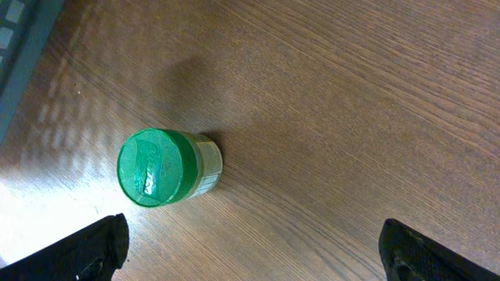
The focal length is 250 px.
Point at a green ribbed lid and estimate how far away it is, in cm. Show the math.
Location: (157, 157)
Edges: (117, 167), (197, 167)
Size in pixels = 197 - 117 = 80 px
Real size ~ 6.9 cm
Depth = focal length * real size / size in pixels = 250 * 6.9 / 80 = 21.6 cm
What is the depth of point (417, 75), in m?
0.227
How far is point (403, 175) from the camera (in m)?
0.226
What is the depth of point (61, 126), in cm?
35.6
